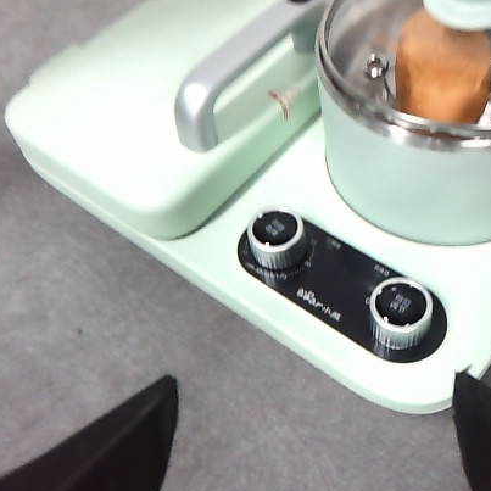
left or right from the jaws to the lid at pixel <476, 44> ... Right
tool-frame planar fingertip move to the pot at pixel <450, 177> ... Right: 2.7 inches / up: 0.4 inches
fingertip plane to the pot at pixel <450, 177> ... 6.7 inches
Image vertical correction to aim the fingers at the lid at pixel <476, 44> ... Up
